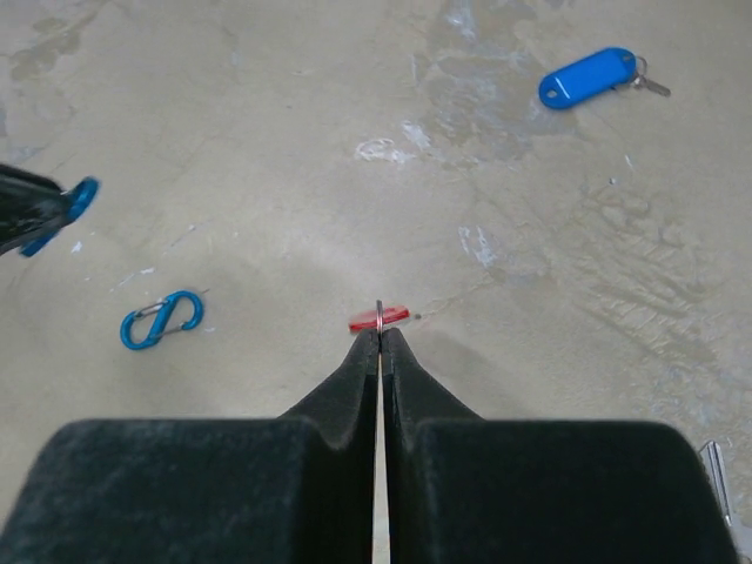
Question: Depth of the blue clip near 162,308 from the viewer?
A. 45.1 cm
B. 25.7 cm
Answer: B.

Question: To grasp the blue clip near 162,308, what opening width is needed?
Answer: 1.9 cm

